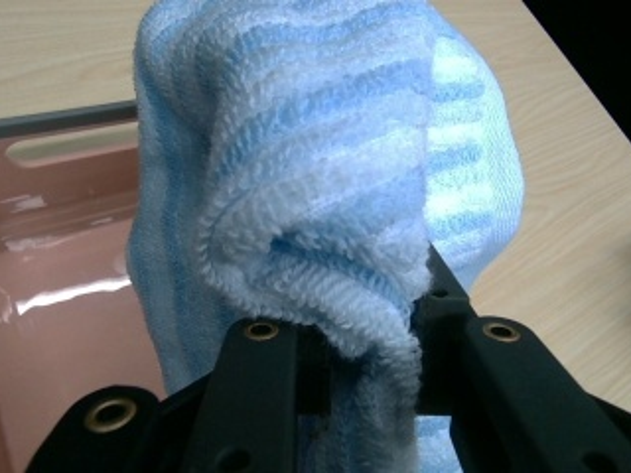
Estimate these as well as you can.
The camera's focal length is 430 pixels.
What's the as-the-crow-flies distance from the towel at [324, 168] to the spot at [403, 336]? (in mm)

33 mm.

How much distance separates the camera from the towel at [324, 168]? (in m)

0.076 m.

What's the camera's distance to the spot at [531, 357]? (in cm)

6.6 cm.

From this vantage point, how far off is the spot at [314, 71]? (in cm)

8.2 cm.

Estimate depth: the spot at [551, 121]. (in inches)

20.6 in.

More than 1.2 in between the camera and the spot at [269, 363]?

Yep.

